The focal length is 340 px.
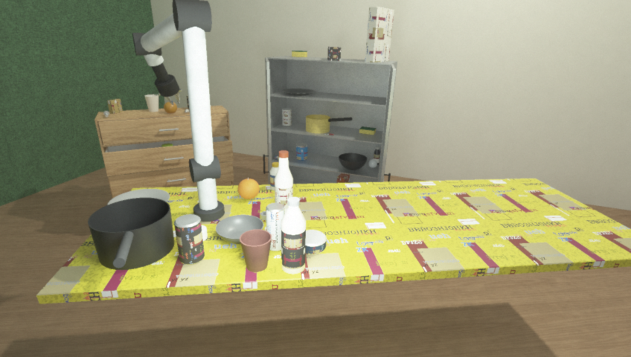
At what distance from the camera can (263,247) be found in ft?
2.801

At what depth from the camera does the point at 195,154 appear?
41.38 inches

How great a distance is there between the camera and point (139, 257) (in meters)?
0.881

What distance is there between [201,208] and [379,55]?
4.763 feet

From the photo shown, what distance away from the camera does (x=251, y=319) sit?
5.561 feet

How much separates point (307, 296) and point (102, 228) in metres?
1.176

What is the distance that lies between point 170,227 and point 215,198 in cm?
20.9

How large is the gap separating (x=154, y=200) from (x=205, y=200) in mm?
155

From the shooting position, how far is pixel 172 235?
3.185ft

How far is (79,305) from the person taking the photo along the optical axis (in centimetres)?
175.0

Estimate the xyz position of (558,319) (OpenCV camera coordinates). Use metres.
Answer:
(1.258, 0.730, 1.753)

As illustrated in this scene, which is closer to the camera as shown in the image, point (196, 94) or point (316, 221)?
point (196, 94)

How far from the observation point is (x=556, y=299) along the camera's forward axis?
189.2 centimetres

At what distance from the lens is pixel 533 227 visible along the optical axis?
115.0 cm

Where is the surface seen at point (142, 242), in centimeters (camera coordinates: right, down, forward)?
(-44.5, 16.6, 87.2)

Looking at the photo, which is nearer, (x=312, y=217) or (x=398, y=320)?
(x=312, y=217)

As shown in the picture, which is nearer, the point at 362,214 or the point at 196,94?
the point at 196,94
